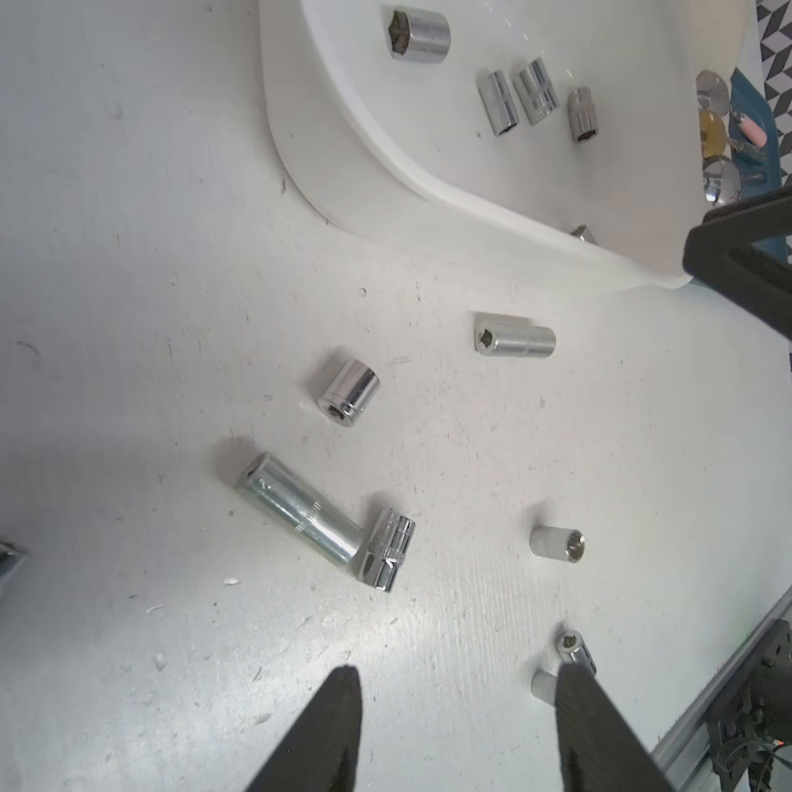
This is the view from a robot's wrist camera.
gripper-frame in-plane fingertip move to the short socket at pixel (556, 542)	7.1 centimetres right, then 8.0 centimetres down
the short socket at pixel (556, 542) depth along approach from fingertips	12.5 centimetres
